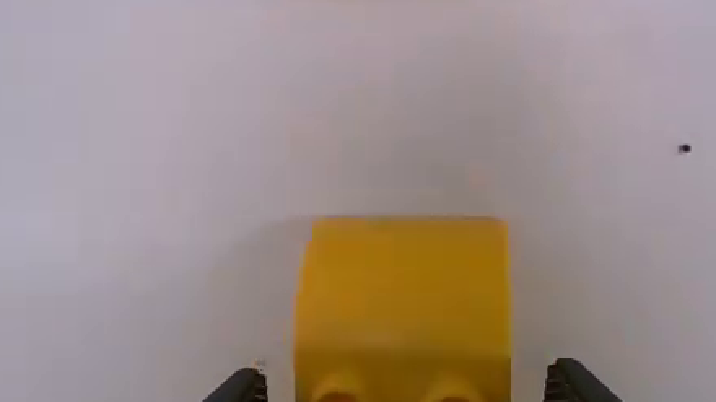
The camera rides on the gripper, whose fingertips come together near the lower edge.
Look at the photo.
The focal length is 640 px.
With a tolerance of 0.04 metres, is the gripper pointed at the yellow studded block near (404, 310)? yes
